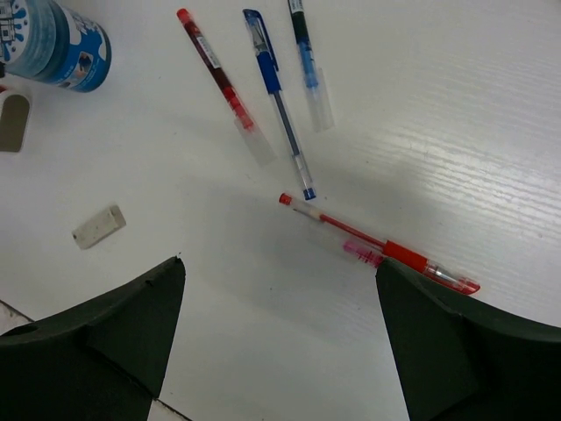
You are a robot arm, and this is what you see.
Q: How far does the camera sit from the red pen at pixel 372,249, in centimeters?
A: 24.3 centimeters.
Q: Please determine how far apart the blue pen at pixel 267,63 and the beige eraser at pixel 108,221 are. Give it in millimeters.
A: 196 millimeters.
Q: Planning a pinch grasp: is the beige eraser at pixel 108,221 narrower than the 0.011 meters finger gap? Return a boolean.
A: False
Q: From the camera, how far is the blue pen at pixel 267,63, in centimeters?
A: 25.0 centimeters.
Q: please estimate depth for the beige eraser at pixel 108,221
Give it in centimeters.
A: 30.9 centimeters.
